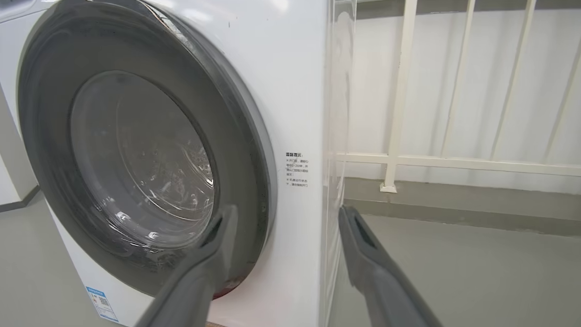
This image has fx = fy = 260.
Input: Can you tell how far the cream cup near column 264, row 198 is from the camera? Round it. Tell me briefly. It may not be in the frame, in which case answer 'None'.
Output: None
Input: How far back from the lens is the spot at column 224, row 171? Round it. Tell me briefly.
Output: The distance between the lens and the spot at column 224, row 171 is 33 cm.
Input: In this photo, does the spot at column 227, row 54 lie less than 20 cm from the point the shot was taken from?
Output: No
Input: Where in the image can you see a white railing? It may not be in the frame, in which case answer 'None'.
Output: column 400, row 88
